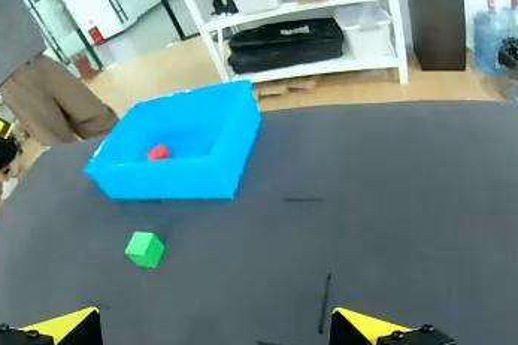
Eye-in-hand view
Q1. How wide do my fingers need to spread to hold the green cube? Measure in millimetres. Roughly is fine. Leave out the unit.
A1. 46

Q2. I'd like to know the distance between the green cube located at (x=142, y=248) and the box located at (x=202, y=176). Measure in millimetres. Roughly is fine. Leave out the unit.
A2. 108

Q3. How far away does the green cube sit from the point where this was shot? Measure in millimetres. Roughly is fine. Leave out the unit.
A3. 351

